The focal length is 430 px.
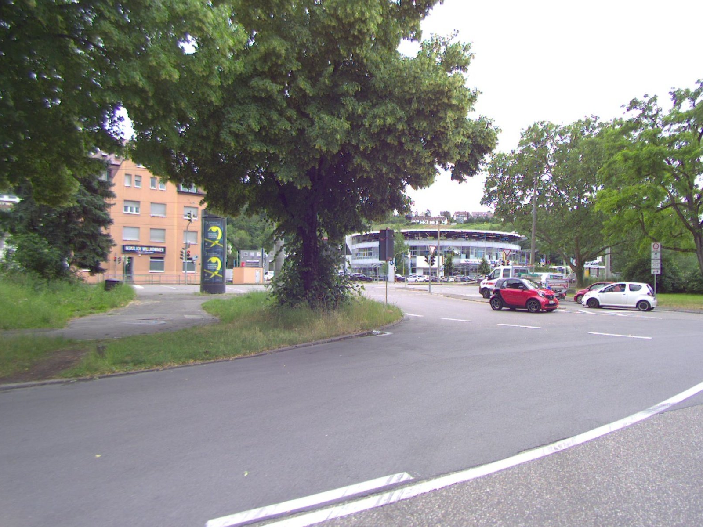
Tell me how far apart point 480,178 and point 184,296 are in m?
40.1

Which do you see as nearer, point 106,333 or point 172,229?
point 106,333

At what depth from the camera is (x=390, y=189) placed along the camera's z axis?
15.4 meters

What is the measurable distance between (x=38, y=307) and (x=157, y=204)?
153ft

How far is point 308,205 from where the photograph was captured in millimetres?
13732

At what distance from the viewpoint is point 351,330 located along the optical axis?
11.5m

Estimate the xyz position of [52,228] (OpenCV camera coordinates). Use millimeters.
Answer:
(-14610, -1653, 21667)

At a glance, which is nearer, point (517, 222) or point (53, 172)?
point (53, 172)

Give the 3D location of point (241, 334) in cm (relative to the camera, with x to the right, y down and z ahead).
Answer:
(-250, 157, 998)

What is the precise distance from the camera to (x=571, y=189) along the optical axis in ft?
144

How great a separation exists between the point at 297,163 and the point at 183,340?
4.90 m

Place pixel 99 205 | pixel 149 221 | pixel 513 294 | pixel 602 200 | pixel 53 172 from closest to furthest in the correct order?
pixel 53 172
pixel 513 294
pixel 99 205
pixel 602 200
pixel 149 221

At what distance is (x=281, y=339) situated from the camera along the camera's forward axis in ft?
32.4

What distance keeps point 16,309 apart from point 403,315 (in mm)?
12393

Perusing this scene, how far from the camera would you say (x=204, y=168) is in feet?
44.1

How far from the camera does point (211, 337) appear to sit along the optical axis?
32.7 ft

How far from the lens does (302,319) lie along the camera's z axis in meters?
11.7

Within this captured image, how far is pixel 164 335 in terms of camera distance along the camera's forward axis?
1045 cm

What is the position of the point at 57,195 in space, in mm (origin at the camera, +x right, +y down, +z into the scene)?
(-8229, -1832, 12422)

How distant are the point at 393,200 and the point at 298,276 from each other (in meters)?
4.56

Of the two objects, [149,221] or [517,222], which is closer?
[517,222]

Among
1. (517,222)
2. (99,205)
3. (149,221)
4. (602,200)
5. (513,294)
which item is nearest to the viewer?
(513,294)

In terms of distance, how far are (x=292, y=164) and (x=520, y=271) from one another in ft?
69.9
